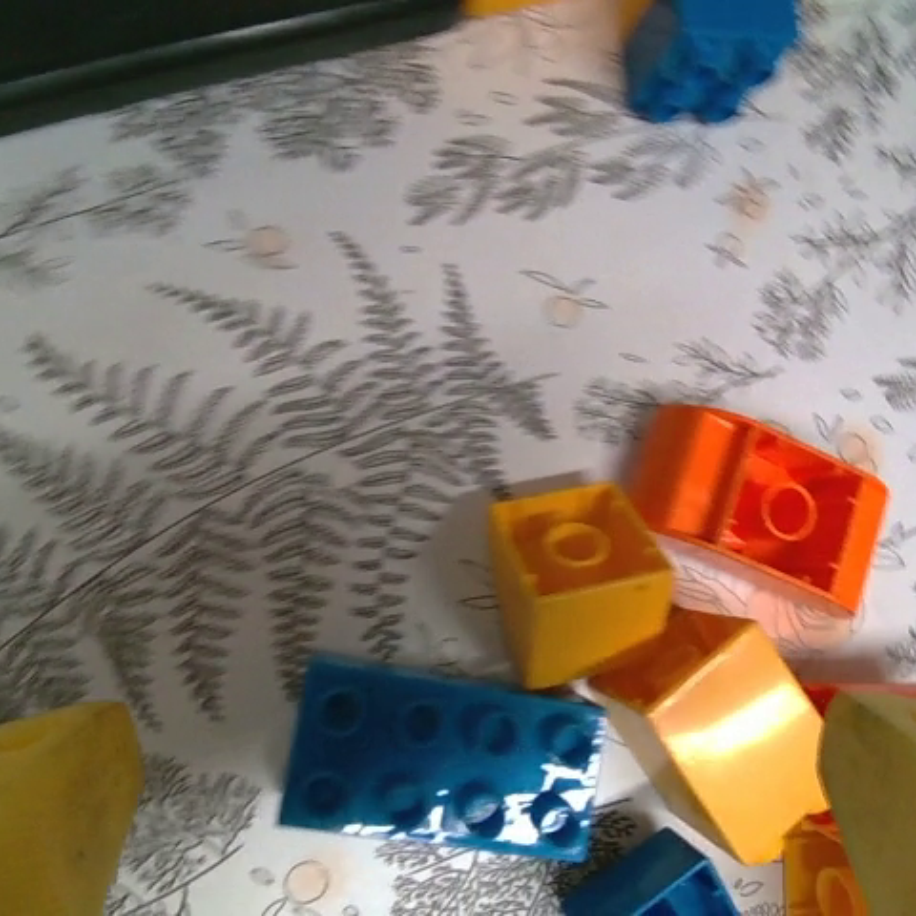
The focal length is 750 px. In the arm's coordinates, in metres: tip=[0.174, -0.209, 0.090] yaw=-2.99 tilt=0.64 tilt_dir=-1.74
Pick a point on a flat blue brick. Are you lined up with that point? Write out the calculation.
Flat blue brick: at (439, 750)
Going straight down, the gripper lands at: (409, 671)
Offset right in the picture ≈ 0.006 m
Offset up in the picture ≈ -0.015 m
Picture right, in the arm's axes = (cos(yaw), sin(yaw)) = (cos(-2.99), sin(-2.99)) = (-0.989, -0.151)
Picture up, in the arm's axes = (-sin(yaw), cos(yaw)) = (0.151, -0.989)
Move = offset right × picture right + offset up × picture up = 0.006 × (-0.989, -0.151) + (-0.015) × (0.151, -0.989) = (-0.008, 0.014) m
Goal = tip + move = (0.174, -0.209) + (-0.008, 0.014) = (0.166, -0.195) m
Length of the move = √((-0.008)² + 0.014²) = 0.016 m
Lined up (within 0.02 m)? 0.016 < 0.02, so yes
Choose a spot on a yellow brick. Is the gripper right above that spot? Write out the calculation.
Yellow brick: at (579, 579)
Going straight down, the gripper lands at: (409, 671)
Offset right in the picture ≈ 0.034 m
Offset up in the picture ≈ 0.019 m
Picture right, in the arm's axes = (cos(yaw), sin(yaw)) = (cos(-2.99), sin(-2.99)) = (-0.989, -0.151)
Picture up, in the arm's axes = (-sin(yaw), cos(yaw)) = (0.151, -0.989)
Move = offset right × picture right + offset up × picture up = 0.034 × (-0.989, -0.151) + 0.019 × (0.151, -0.989) = (-0.031, -0.024) m
Goal = tip + move = (0.174, -0.209) + (-0.031, -0.024) = (0.143, -0.233) m
Length of the move = √((-0.031)² + (-0.024)²) = 0.039 m
Lined up (within 0.02 m)? 0.039 ≥ 0.02, so no
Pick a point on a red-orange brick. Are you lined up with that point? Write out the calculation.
Red-orange brick: at (760, 500)
Going straight down, the gripper lands at: (409, 671)
Offset right in the picture ≈ 0.081 m
Offset up in the picture ≈ 0.036 m
Picture right, in the arm's axes = (cos(yaw), sin(yaw)) = (cos(-2.99), sin(-2.99)) = (-0.989, -0.151)
Picture up, in the arm's axes = (-sin(yaw), cos(yaw)) = (0.151, -0.989)
Move = offset right × picture right + offset up × picture up = 0.081 × (-0.989, -0.151) + 0.036 × (0.151, -0.989) = (-0.075, -0.048) m
Goal = tip + move = (0.174, -0.209) + (-0.075, -0.048) = (0.099, -0.257) m
Length of the move = √((-0.075)² + (-0.048)²) = 0.089 m
Lined up (within 0.02 m)? 0.089 ≥ 0.02, so no
